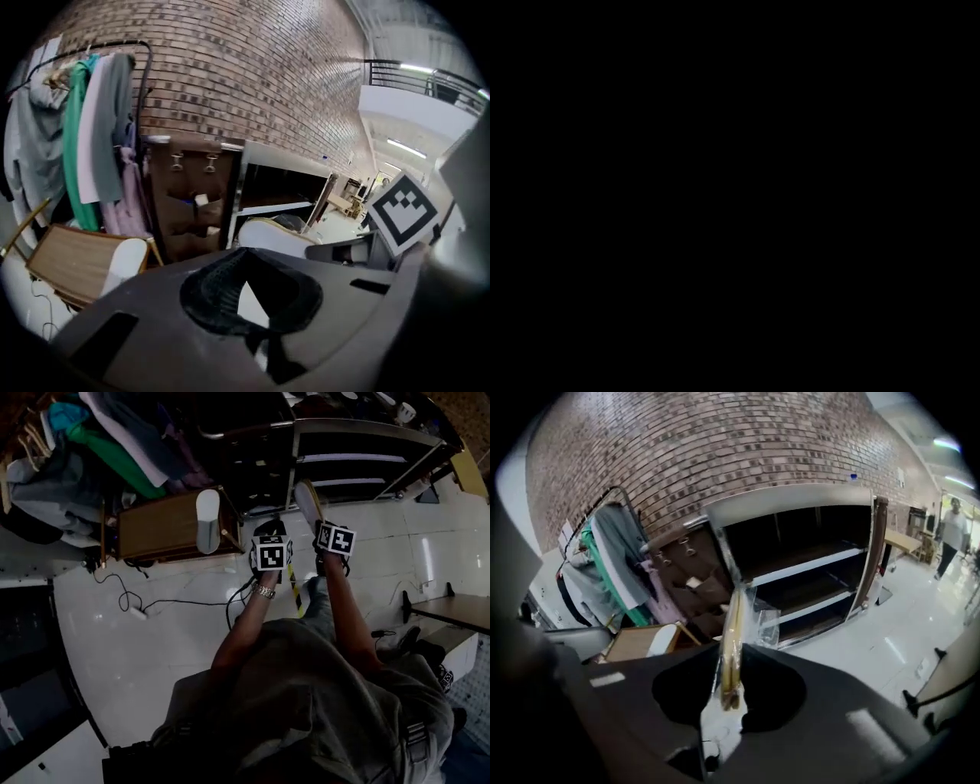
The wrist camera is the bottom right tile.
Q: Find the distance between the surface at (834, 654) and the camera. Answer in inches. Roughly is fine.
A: 28 inches
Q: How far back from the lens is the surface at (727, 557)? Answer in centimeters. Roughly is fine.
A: 37 centimeters
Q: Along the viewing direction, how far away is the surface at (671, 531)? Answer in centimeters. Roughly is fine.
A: 31 centimeters
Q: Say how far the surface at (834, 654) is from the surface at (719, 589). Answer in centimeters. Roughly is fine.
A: 108 centimeters
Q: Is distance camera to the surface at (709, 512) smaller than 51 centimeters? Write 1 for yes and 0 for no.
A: 1
